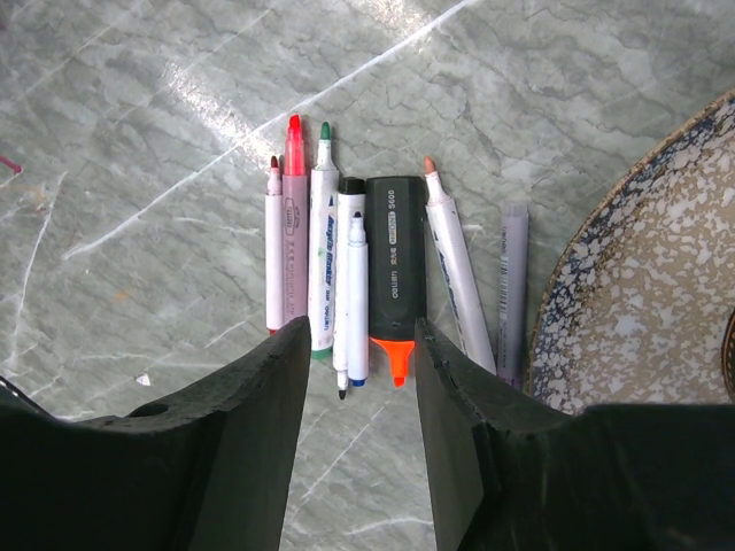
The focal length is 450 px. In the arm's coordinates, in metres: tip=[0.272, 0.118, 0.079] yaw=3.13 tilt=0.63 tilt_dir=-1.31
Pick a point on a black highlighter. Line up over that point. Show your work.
Black highlighter: at (396, 271)
Where the gripper would land: (388, 282)
Gap right in the image: about 0.004 m
Gap up in the image: about 0.005 m
Image right, in the arm's axes = (cos(yaw), sin(yaw)) = (cos(3.13), sin(3.13)) = (-1.000, 0.012)
Image up, in the arm's axes = (-sin(yaw), cos(yaw)) = (-0.012, -1.000)
Move = gap right * image right + gap up * image up = 0.004 * (-1.000, 0.012) + 0.005 * (-0.012, -1.000) = (-0.004, -0.005) m
New position = tip + move = (0.272, 0.118) + (-0.004, -0.005) = (0.268, 0.113) m
Length of the move = sqrt((-0.004)^2 + (-0.005)^2) = 0.006 m
Lined up already (within 0.02 m)? 0.006 < 0.02, so yes
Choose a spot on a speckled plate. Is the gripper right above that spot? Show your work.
Speckled plate: at (643, 287)
Where the gripper would land: (388, 282)
Gap right in the image: about 0.106 m
Gap up in the image: about 0.002 m
Image right, in the arm's axes = (cos(yaw), sin(yaw)) = (cos(3.13), sin(3.13)) = (-1.000, 0.012)
Image up, in the arm's axes = (-sin(yaw), cos(yaw)) = (-0.012, -1.000)
Move = gap right * image right + gap up * image up = 0.106 * (-1.000, 0.012) + 0.002 * (-0.012, -1.000) = (-0.106, -0.001) m
New position = tip + move = (0.272, 0.118) + (-0.106, -0.001) = (0.166, 0.117) m
Length of the move = sqrt((-0.106)^2 + (-0.001)^2) = 0.106 m
Lined up (within 0.02 m)? 0.106 >= 0.02, so no
